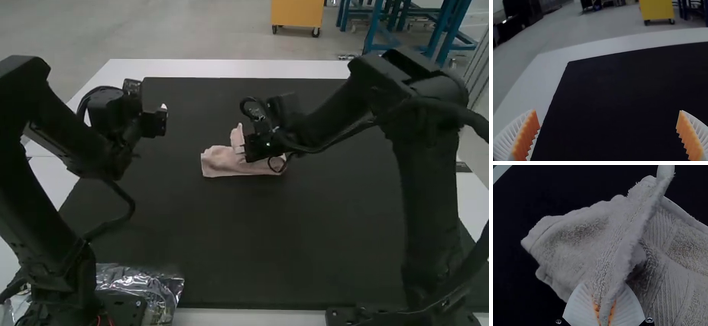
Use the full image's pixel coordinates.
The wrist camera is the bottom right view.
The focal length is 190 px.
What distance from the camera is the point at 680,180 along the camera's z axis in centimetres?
23.8

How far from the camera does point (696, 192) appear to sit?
0.220m

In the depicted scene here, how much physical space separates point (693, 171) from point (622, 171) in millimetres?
120

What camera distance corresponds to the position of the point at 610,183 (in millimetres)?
269

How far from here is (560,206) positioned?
0.272m

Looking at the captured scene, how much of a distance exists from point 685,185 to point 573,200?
17.2 centimetres

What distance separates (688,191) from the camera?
22.4cm

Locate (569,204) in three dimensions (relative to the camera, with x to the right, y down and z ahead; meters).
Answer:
(-0.050, -0.068, 0.270)

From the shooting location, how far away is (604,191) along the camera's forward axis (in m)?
0.263

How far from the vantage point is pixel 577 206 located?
26.2 cm

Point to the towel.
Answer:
[577, 245]

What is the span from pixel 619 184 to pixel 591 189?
0.147 feet

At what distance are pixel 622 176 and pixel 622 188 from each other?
0.094 ft

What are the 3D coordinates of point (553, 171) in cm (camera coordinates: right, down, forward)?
(-10.1, -15.8, 33.3)

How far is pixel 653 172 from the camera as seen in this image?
25.5cm
